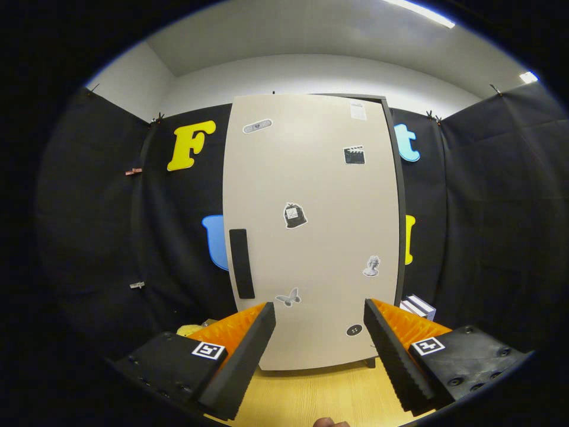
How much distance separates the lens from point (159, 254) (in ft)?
2.593

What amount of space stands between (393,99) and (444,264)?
118.7 cm

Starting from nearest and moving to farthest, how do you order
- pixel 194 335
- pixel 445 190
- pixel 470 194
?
pixel 194 335
pixel 470 194
pixel 445 190

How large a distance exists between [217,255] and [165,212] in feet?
1.190

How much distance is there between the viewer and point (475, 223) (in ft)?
1.997

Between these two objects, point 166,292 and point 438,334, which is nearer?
point 438,334

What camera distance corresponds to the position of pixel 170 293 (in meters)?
0.775

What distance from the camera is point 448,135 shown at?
746 millimetres

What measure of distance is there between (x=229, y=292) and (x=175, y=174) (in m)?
0.676

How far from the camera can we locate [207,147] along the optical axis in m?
0.824

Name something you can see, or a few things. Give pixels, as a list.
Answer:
- wooden floor [319,394]

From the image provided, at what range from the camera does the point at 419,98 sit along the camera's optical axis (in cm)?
83.9

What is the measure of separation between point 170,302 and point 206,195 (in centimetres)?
65.2

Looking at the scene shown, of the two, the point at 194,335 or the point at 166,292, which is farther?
the point at 166,292

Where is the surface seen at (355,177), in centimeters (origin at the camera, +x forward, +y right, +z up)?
(31.1, 12.0, 7.3)

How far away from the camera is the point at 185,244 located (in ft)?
2.656

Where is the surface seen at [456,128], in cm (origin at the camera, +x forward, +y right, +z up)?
(66.9, 94.0, 58.8)

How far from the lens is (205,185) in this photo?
818 millimetres
